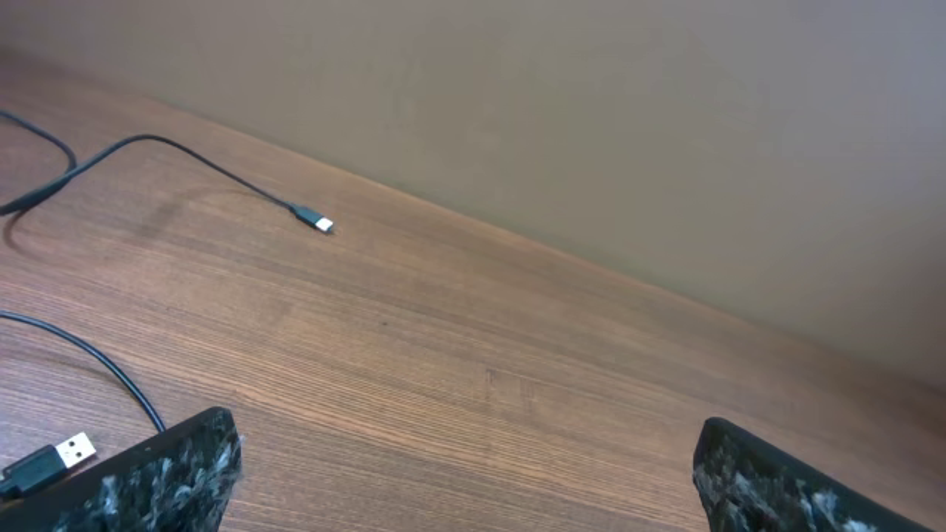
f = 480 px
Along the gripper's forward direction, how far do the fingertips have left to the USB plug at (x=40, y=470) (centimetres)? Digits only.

7.7

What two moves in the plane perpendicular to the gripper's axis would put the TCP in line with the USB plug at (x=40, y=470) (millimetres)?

190 left, then 100 down

